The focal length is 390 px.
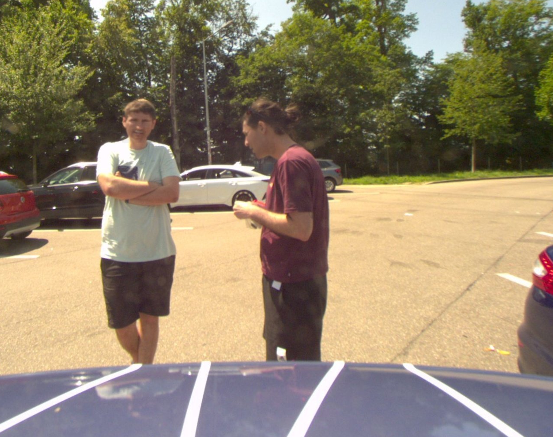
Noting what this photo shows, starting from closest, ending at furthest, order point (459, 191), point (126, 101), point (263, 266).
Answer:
point (263, 266), point (459, 191), point (126, 101)

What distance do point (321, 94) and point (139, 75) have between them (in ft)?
41.4

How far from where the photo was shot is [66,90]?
1575 cm

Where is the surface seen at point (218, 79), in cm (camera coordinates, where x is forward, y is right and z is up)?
(2798, -449, 1033)

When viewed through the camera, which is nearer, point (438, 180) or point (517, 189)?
point (517, 189)

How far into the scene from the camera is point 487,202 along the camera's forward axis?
1457cm

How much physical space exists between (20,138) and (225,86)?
627 inches

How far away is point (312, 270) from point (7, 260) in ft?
22.2

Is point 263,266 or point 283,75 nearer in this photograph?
point 263,266

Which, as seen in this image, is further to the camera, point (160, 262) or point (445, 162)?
point (445, 162)

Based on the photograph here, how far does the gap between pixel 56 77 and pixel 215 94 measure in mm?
11781

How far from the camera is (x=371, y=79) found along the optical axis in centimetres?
2839

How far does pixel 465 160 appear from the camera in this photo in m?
41.1

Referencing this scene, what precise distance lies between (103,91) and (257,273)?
84.7 ft

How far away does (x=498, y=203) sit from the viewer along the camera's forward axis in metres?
14.5

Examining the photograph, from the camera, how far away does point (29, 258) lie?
6.63m

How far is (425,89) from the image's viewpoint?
1452 inches

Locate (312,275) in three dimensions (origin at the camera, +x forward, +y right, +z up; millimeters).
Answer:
(1866, 137, -248)

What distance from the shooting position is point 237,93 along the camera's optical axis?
84.4ft

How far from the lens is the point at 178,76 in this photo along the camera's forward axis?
87.5 feet

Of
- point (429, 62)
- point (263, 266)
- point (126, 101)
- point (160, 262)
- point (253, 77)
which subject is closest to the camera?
point (263, 266)

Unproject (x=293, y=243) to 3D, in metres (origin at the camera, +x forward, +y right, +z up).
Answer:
(1.72, 0.05, -0.10)

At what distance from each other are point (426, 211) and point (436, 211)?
0.25m
